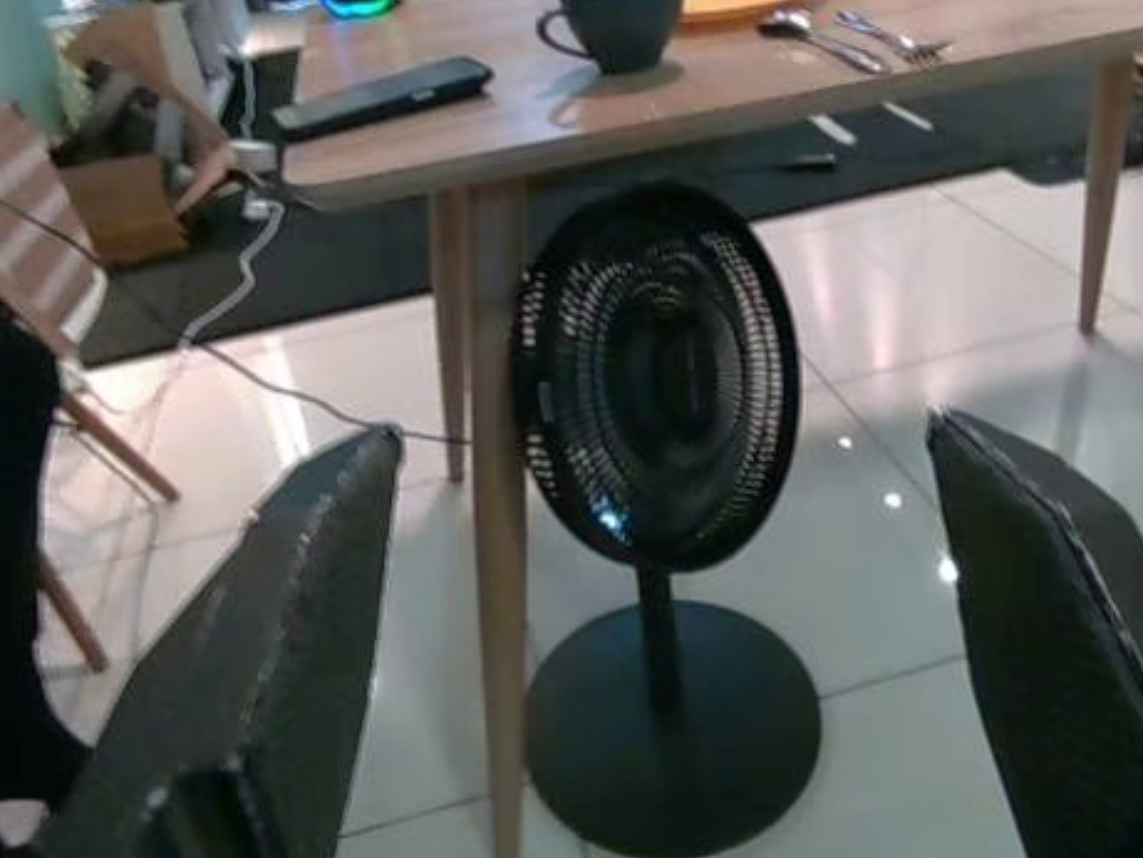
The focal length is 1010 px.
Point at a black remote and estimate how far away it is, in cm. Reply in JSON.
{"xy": [417, 88], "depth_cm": 68.3}
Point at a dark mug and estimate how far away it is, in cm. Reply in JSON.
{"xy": [621, 11], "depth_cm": 67.4}
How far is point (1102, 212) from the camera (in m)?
1.418
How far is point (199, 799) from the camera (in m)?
0.065
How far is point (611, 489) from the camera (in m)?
0.749
